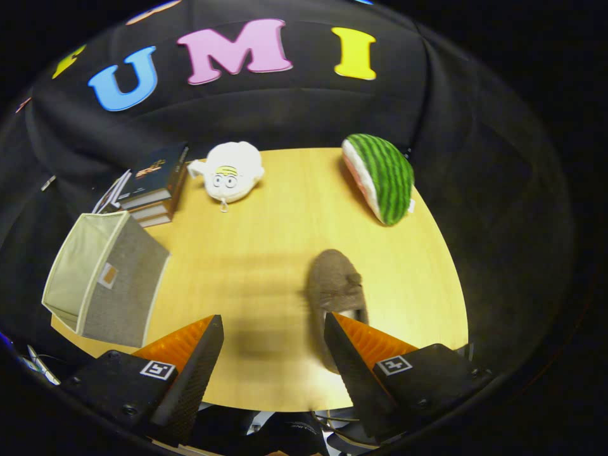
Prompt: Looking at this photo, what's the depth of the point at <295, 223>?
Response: It's about 467 mm away.

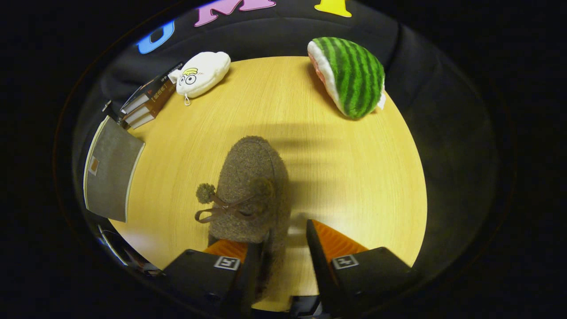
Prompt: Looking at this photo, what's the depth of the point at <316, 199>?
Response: It's about 180 mm away.

